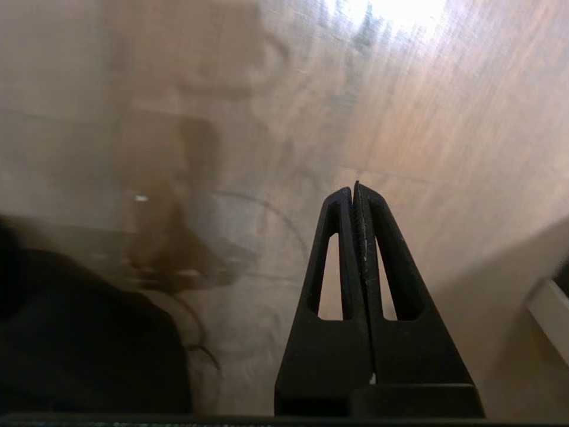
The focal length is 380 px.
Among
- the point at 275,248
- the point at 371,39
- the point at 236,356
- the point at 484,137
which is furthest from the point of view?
the point at 236,356

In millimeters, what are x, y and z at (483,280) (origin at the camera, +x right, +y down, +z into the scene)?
(297, 100, 545)

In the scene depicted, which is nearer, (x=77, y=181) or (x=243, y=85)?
(x=243, y=85)

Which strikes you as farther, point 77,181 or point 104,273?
point 104,273

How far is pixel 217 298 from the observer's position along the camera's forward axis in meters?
0.56

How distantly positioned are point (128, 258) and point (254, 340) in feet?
0.75

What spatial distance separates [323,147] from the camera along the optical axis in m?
0.44

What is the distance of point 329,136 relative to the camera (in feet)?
1.41

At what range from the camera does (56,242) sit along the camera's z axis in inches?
19.67

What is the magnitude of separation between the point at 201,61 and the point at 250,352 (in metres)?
0.44

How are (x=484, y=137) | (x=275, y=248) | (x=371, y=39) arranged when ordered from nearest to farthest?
1. (x=371, y=39)
2. (x=484, y=137)
3. (x=275, y=248)

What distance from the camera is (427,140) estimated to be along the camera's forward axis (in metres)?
0.43

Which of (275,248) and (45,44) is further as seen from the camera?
(275,248)

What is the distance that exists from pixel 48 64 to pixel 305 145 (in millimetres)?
262

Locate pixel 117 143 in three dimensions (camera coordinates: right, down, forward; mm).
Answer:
(-180, -77, 430)

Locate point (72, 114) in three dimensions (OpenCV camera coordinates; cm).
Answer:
(-21.8, -10.2, 41.3)

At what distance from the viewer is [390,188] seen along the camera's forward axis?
468 mm

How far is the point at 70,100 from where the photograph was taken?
40.5 cm

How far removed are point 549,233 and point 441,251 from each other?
5.99 inches

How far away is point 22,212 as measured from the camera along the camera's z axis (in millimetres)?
475

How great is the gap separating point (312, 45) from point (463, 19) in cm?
15.5

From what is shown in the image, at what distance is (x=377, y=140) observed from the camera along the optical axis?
433mm

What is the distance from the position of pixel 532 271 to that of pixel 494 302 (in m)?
0.08
